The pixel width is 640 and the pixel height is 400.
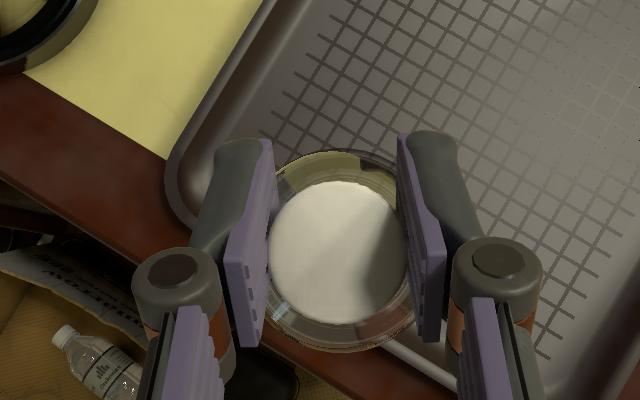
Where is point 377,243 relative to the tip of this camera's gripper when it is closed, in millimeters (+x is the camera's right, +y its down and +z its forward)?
(9, 6, -7)

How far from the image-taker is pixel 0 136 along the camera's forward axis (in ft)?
1.42

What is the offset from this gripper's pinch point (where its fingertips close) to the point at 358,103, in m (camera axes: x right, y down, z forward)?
(0.023, -0.071, 0.282)

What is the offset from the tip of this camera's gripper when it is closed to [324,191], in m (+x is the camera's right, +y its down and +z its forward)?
(-0.003, -0.005, -0.006)

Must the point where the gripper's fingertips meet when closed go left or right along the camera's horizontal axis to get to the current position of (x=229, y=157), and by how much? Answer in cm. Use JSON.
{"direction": "left", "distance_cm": 2.4}

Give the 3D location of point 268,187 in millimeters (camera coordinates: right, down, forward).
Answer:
(-12, -3, 138)

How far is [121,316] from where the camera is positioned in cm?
73.8

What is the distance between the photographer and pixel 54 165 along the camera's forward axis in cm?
43.0

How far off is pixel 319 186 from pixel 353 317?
2.9 centimetres

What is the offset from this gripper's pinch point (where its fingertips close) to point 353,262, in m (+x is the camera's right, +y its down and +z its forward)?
(0.004, 0.011, -0.007)

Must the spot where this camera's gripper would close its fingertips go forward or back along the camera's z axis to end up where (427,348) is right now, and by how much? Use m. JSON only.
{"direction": "forward", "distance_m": 0.262}

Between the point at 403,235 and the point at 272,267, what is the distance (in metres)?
0.03

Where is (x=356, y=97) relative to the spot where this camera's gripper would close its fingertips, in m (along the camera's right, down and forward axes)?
(0.022, -0.075, 0.283)

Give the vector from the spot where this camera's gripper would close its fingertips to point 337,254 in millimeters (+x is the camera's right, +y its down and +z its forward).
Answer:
(0, 9, -7)

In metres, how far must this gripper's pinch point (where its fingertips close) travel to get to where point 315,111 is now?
0.29

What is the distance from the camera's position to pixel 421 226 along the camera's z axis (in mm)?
111

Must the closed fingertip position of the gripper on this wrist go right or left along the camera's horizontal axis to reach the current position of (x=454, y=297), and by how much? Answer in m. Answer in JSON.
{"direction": "right", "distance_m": 0.020}

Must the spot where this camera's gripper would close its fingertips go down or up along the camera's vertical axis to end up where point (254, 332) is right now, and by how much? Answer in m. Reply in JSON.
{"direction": "down", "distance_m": 0.023}

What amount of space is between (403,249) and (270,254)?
1.13 inches

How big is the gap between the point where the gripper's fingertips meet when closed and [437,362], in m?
0.28
